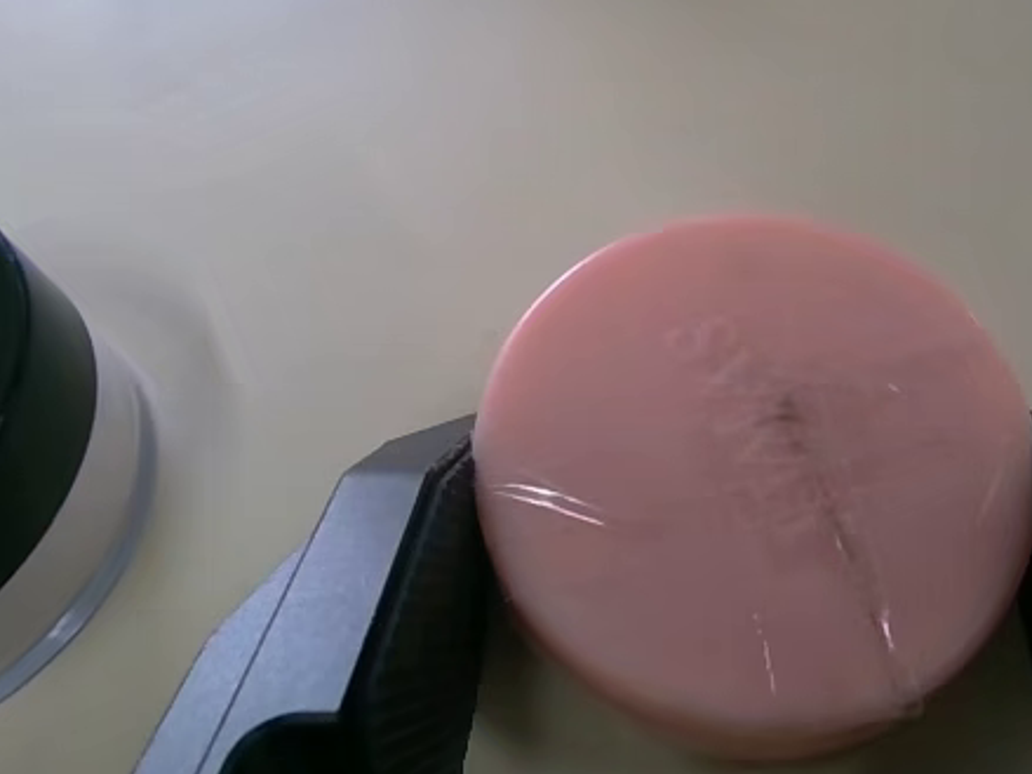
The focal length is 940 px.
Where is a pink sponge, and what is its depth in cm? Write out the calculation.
Location: (760, 469)
Edge pixels: (523, 322), (988, 633)
Size in pixels = √((988 - 523)² + (633 - 322)²) = 559 px
Physical size ≈ 5.2 cm
Distance from the camera = focal length × physical size / size in pixels = 940 × 5.2 / 559 = 8.7 cm
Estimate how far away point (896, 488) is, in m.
0.085
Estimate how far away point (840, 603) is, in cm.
8.1
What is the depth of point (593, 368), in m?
0.091
